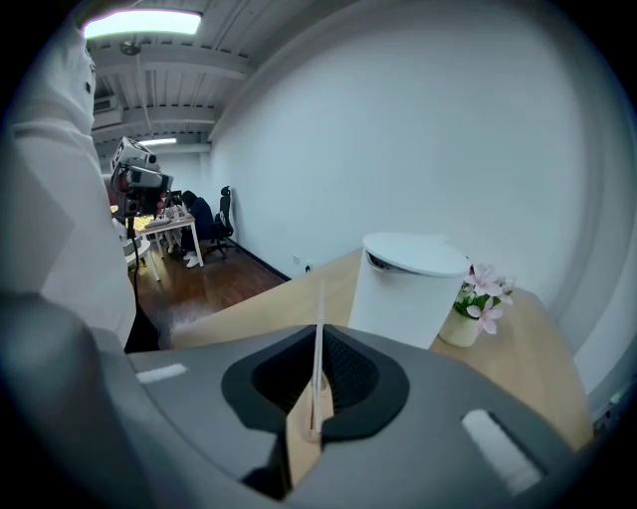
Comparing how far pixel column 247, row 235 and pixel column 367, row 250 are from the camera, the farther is pixel column 247, row 235.
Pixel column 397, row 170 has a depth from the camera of 26.1 inches.
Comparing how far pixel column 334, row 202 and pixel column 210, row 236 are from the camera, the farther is pixel column 210, row 236.
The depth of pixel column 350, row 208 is 36.7 inches.
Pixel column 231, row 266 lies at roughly 84.0 inches from the camera.
